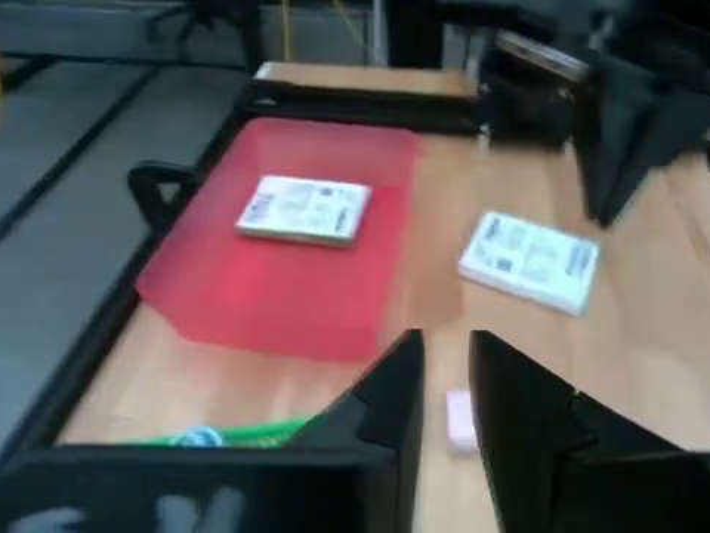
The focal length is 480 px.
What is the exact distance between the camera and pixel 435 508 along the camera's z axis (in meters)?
0.307

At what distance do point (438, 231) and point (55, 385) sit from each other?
0.351 m

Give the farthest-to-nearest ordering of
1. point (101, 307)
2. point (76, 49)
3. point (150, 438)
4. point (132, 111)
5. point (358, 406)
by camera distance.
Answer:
1. point (76, 49)
2. point (132, 111)
3. point (101, 307)
4. point (150, 438)
5. point (358, 406)

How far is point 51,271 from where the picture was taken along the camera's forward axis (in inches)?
68.24

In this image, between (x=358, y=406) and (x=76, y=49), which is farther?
(x=76, y=49)

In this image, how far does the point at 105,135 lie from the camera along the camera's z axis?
91.29 inches

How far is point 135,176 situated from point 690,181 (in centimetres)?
62.1

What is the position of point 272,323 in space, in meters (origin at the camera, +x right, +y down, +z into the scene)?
(-0.059, 0.042, 0.361)

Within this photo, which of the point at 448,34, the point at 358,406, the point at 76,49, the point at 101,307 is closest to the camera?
the point at 358,406

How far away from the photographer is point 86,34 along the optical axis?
304.0cm

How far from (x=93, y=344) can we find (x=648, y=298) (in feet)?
1.560

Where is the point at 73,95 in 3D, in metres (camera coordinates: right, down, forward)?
(-1.401, -0.856, 2.547)

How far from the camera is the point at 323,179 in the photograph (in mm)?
550

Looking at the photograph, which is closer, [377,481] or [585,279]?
[377,481]

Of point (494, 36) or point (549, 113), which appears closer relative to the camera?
point (494, 36)

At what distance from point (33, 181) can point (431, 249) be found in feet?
7.019

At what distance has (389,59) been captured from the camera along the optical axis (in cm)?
87.3

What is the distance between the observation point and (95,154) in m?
2.206

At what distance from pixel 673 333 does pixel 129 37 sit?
11.038 ft

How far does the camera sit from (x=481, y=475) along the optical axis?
1.044ft

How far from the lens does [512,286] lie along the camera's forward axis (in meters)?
0.419

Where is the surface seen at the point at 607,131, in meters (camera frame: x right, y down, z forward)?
(0.128, -0.069, 0.231)

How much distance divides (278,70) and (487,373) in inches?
28.95
